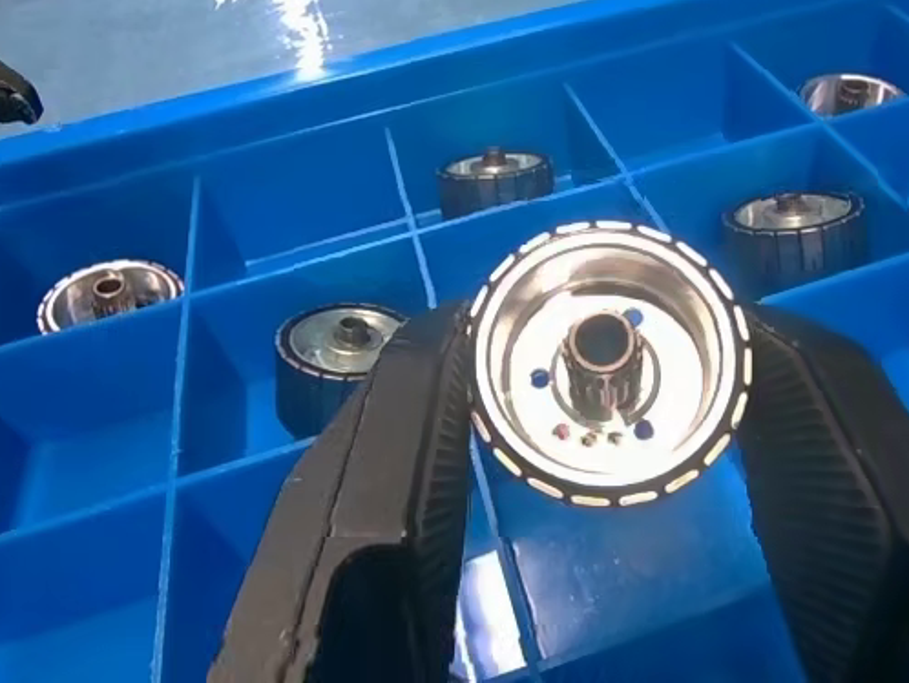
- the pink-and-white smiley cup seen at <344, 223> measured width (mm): Not in this picture
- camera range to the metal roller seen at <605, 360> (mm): 87
